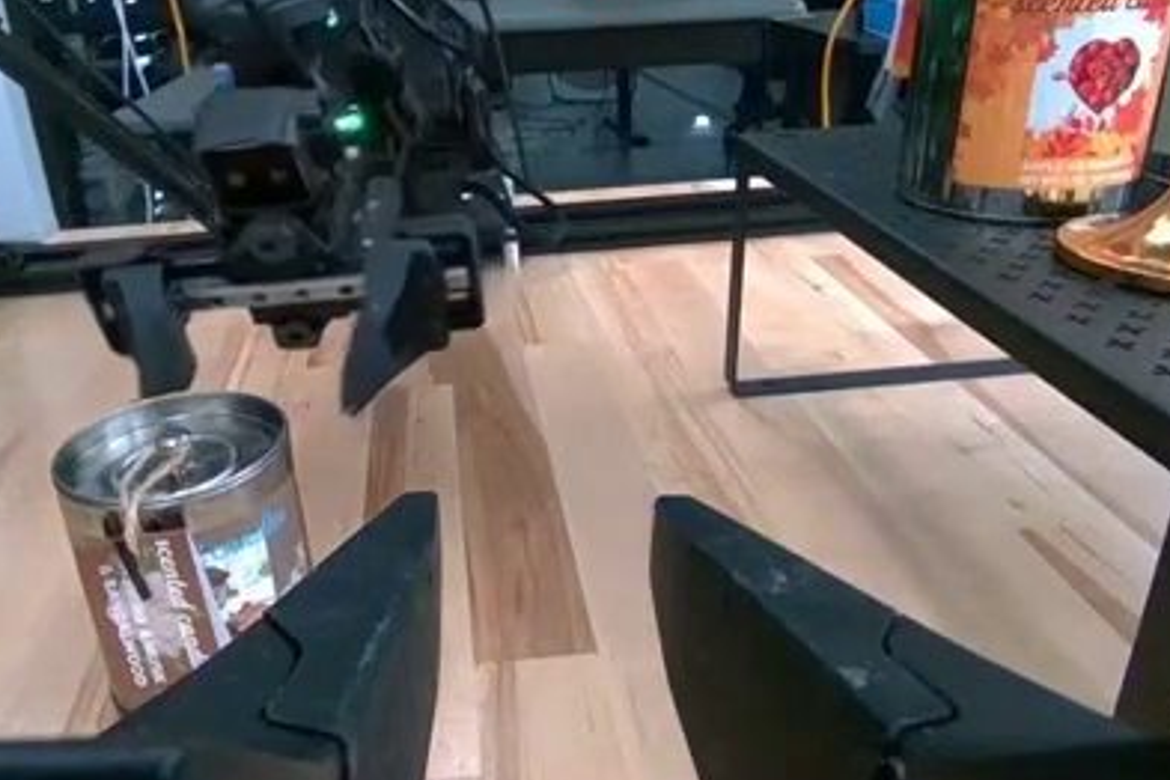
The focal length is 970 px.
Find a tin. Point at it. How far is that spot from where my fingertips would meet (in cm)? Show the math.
Where the fingertips would meet: at (550, 532), depth ≈ 10.9 cm
Tin: at (177, 495), depth ≈ 28.7 cm
Forward = object depth − fingertip depth = 28.7 − 10.9 = 17.8 cm
Right of the fingertips ≈ -9.4 cm
Down from the fingertips ≈ 2.0 cm
Distance = √(forward² + right² + down²) = √(17.8² + (-9.4)² + 2.0²) = 20.2 cm
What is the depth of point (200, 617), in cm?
29.5
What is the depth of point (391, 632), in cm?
7.2
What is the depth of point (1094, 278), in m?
0.266
